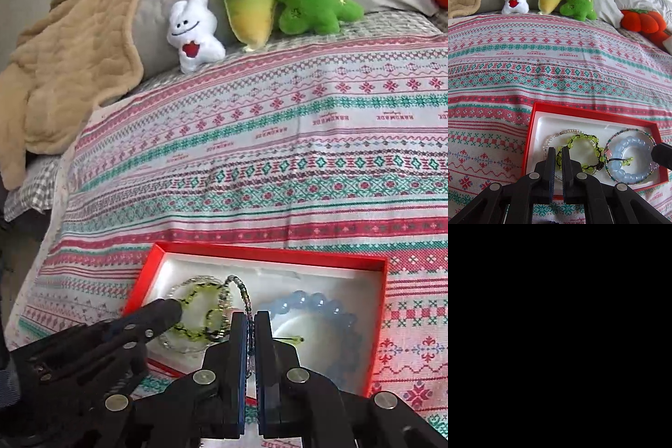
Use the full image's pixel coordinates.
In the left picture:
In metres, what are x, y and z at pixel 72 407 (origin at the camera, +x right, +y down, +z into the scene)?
(-0.068, 0.076, 0.091)

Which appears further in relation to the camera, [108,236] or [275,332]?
[108,236]

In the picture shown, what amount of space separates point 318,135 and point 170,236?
0.621 ft

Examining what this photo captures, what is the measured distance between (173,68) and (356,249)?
693 mm

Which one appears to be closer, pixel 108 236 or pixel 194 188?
pixel 194 188

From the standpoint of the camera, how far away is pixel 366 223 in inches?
8.00

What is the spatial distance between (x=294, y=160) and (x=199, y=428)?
0.804 feet

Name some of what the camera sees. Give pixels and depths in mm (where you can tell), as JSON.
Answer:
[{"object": "beige blanket", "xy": [67, 63], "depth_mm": 739}, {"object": "green bead bracelet", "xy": [198, 294]}, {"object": "red jewelry box", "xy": [274, 255], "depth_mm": 182}, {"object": "pale blue bead bracelet", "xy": [313, 302]}, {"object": "thin multicolour bead bracelet", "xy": [239, 290]}]

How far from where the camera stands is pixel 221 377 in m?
0.080

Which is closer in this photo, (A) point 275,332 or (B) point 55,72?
(A) point 275,332

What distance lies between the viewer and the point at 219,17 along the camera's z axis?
1.676 feet

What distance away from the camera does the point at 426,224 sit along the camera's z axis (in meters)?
0.177

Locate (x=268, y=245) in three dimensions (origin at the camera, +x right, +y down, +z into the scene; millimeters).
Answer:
(39, 19, 245)

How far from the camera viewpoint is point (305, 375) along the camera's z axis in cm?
7.3

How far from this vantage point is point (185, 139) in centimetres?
40.4

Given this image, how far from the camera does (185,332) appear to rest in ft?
0.631

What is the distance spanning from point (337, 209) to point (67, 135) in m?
0.909

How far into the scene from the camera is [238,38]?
50.4 cm
